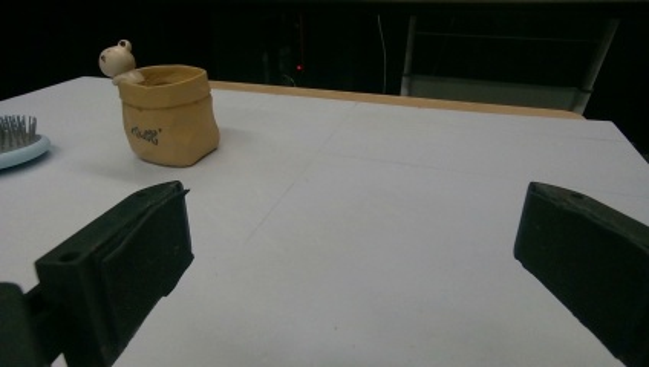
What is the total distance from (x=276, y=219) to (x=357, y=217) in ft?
0.193

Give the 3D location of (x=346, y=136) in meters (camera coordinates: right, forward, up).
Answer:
(0.028, 0.356, 0.051)

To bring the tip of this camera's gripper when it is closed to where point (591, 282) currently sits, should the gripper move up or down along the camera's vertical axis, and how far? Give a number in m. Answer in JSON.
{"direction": "down", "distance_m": 0.017}

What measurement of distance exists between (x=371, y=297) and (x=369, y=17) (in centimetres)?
162.8

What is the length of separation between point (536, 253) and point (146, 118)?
11.51 inches

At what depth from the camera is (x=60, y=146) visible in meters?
0.352

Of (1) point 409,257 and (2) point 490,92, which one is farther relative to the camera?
(2) point 490,92

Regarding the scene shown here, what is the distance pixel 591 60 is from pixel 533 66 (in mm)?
217

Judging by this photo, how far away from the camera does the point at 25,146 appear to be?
0.315m

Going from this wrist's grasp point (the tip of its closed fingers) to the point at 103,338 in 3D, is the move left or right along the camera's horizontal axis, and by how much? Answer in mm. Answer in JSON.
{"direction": "left", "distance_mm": 47}

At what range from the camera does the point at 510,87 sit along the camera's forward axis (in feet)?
4.958

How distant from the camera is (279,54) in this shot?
75.16 inches

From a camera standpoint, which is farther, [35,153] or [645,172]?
[35,153]

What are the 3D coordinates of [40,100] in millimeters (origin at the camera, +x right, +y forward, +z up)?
(-418, 489, 126)

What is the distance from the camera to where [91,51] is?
4.011ft

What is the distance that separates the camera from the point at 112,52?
268 millimetres

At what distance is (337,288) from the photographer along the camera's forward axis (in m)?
0.187

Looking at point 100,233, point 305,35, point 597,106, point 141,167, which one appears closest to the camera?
point 100,233

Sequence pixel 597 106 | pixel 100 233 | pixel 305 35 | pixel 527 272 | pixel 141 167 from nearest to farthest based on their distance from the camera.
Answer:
1. pixel 100 233
2. pixel 527 272
3. pixel 141 167
4. pixel 597 106
5. pixel 305 35

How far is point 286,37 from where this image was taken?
6.391 feet

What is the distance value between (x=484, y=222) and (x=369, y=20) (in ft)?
5.117

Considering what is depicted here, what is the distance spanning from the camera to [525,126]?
0.371 metres

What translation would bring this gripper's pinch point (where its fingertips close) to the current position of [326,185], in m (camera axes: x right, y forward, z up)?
(-0.004, 0.165, 0.002)

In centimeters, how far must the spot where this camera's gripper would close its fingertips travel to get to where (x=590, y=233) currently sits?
6.4

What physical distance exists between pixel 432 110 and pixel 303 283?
1.015 feet

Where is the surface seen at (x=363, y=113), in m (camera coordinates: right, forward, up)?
(0.053, 0.410, 0.087)
